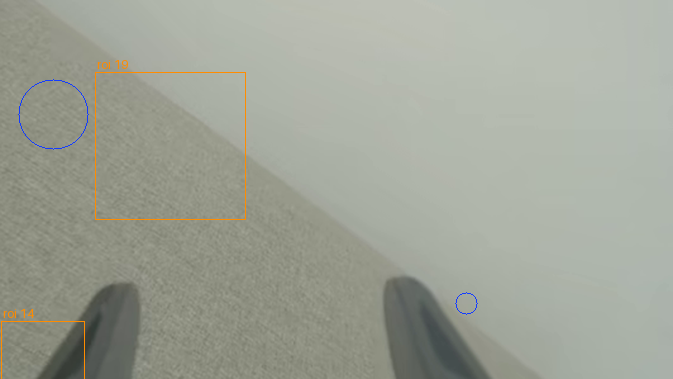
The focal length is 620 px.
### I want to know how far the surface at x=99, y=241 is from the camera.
281 millimeters.

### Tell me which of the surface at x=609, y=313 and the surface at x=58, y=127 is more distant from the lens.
The surface at x=609, y=313.

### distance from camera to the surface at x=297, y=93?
637 millimeters.

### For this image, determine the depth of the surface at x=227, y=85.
635 millimeters.

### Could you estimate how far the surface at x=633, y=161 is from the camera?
658 millimeters.

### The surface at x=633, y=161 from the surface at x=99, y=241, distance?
561 millimeters.

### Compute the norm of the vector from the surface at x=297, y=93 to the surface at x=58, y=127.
335 millimeters.

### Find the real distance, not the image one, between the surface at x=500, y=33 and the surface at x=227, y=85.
268 millimeters.

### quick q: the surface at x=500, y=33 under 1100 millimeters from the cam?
Yes.

